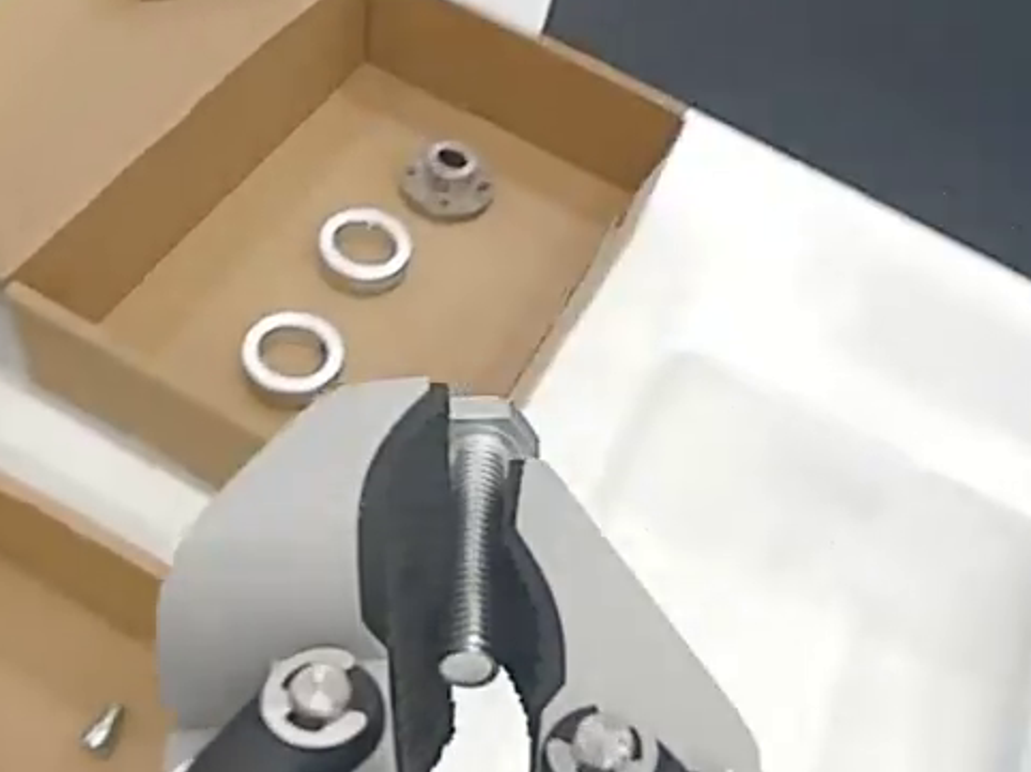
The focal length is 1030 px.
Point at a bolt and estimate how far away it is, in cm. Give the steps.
Pixel: (493, 433)
Endpoints: (485, 684), (495, 399)
Span in the image = √((495 - 485)² + (684 - 399)²) = 285 px
True span ≈ 3.8 cm
Distance from the camera = focal length × true span / span in the image = 1030 × 3.8 / 285 = 13.7 cm
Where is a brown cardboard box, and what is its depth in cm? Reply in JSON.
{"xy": [131, 142], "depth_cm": 50.7}
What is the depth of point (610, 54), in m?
1.31
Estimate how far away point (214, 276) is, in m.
0.55
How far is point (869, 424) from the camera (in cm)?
57.8
